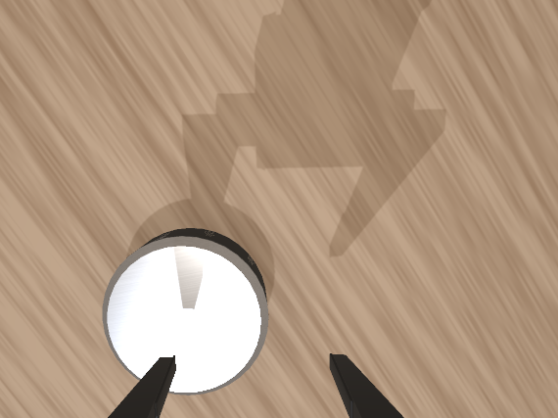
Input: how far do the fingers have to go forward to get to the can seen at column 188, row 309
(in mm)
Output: 30
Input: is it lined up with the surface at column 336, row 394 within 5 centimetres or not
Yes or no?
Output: No.
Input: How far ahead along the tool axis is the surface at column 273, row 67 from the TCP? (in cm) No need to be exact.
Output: 6
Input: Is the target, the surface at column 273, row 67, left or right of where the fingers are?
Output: right
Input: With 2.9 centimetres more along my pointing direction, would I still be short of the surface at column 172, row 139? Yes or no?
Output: Yes.
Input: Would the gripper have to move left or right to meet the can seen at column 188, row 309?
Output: left
